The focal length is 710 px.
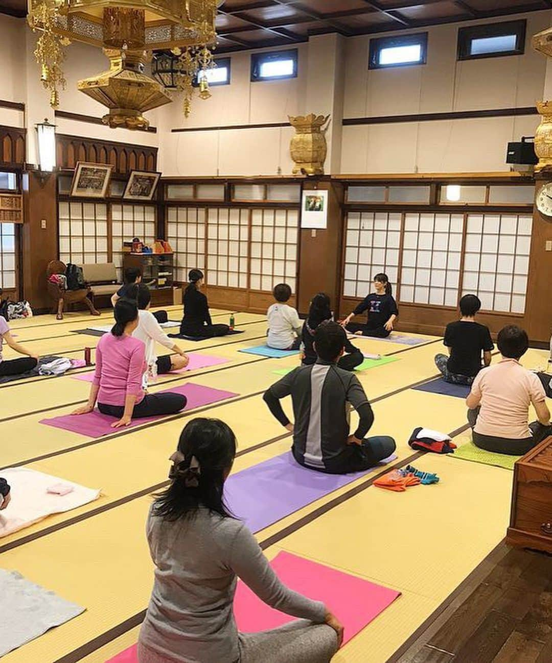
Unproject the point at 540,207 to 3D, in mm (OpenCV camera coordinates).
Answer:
(3251, -1520, 8719)

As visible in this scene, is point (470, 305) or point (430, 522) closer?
point (430, 522)

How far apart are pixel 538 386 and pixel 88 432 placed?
2844mm

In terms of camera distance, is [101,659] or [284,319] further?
[284,319]

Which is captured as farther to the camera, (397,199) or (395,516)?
(397,199)

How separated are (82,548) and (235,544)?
5.21ft

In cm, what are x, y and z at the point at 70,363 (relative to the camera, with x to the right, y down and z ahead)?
(-199, 31, 688)

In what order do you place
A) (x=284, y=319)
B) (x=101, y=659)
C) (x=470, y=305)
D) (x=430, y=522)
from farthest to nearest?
1. (x=284, y=319)
2. (x=470, y=305)
3. (x=430, y=522)
4. (x=101, y=659)

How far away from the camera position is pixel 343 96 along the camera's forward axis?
411 inches

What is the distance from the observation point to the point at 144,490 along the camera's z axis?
377cm

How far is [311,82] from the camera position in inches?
410

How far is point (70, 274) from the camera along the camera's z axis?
1037 centimetres

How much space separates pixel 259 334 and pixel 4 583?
660 cm

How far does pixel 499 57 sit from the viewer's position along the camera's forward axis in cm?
916

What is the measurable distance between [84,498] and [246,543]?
2.07 m

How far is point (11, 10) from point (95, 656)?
9596 millimetres

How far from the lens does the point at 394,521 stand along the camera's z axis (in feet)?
11.3

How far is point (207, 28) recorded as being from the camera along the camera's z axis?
4.38 metres

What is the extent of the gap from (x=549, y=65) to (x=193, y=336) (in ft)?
17.7

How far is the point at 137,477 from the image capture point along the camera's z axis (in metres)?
3.95

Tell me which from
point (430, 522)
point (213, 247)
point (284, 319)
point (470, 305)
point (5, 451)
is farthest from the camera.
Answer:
point (213, 247)

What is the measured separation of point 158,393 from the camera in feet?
17.1

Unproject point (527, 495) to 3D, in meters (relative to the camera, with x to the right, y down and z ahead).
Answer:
(1.11, 0.72, 3.12)
